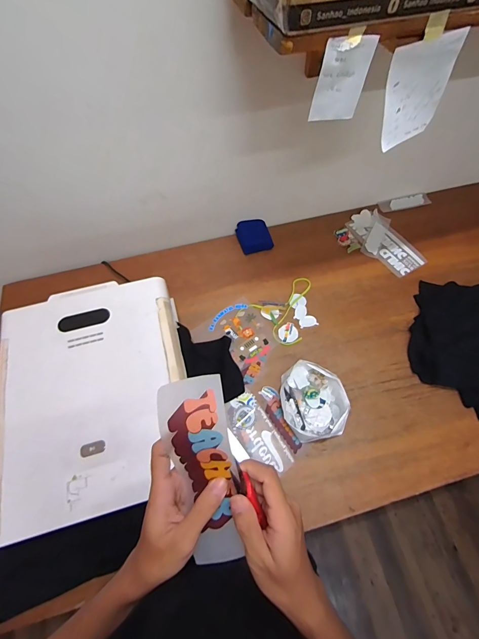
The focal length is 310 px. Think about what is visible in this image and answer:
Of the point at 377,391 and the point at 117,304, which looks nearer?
the point at 117,304

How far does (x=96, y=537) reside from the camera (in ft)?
2.141

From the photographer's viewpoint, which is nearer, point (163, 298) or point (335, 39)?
point (335, 39)

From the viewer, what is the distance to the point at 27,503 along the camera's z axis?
58.5cm

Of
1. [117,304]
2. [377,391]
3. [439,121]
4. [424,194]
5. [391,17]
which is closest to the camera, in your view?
[391,17]

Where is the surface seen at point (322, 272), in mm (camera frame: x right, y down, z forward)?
(278, -156, 1034)

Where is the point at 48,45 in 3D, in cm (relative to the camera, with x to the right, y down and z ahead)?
(-41.1, -59.1, 66.8)

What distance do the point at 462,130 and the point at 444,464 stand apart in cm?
106.3

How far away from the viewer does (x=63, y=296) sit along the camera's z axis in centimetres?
79.3

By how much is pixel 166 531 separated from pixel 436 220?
1305mm

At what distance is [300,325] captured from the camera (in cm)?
94.5

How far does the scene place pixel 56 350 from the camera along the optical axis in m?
0.719

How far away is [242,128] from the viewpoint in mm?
886

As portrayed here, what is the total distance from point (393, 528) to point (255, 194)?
150.3 cm

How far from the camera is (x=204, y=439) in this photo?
0.286 meters

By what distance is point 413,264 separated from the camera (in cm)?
104.9

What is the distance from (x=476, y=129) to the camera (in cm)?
105.4

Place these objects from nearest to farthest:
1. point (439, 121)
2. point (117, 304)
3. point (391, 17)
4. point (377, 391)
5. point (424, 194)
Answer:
1. point (391, 17)
2. point (117, 304)
3. point (377, 391)
4. point (439, 121)
5. point (424, 194)

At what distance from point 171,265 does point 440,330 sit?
0.855 m

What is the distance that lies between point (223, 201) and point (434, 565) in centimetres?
167.9

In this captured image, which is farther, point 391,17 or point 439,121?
point 439,121

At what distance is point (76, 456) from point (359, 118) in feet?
3.782

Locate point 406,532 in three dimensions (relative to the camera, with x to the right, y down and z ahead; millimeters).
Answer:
(722, 921, 1336)
